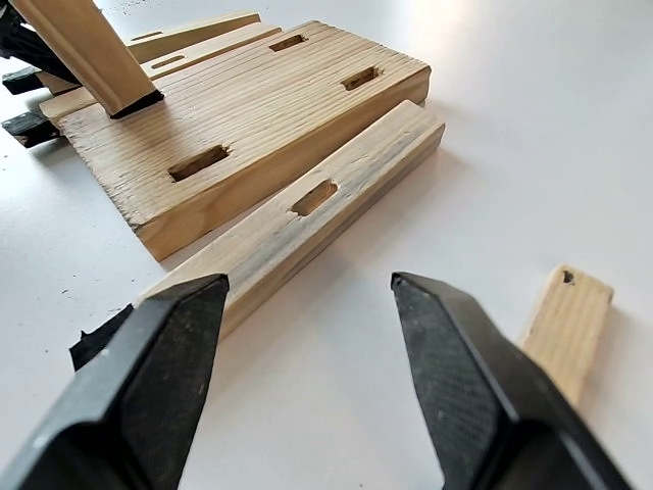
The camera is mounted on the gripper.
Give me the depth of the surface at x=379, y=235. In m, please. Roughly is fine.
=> 0.16
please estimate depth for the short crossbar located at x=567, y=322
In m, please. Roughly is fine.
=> 0.12
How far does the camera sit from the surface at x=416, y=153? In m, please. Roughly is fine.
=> 0.18
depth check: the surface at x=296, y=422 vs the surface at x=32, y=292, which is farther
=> surface at x=32, y=292
